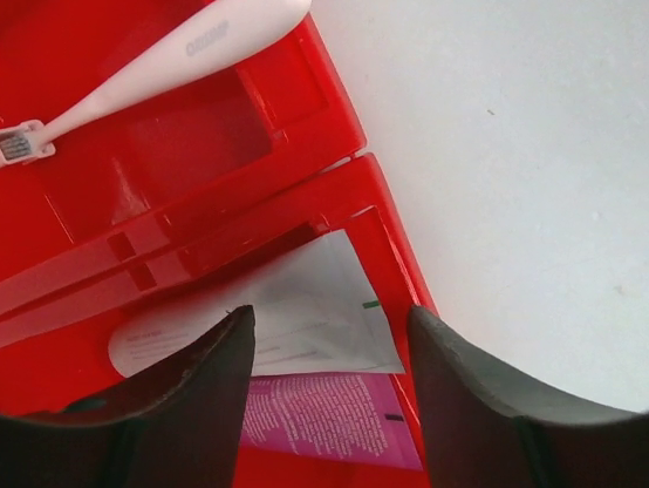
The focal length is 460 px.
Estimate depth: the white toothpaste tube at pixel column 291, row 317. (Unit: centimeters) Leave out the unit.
14.6

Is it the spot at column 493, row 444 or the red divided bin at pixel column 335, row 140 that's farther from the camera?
red divided bin at pixel column 335, row 140

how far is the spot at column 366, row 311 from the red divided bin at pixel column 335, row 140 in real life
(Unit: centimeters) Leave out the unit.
4.9

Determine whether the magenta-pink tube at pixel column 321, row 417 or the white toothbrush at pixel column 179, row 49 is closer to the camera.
white toothbrush

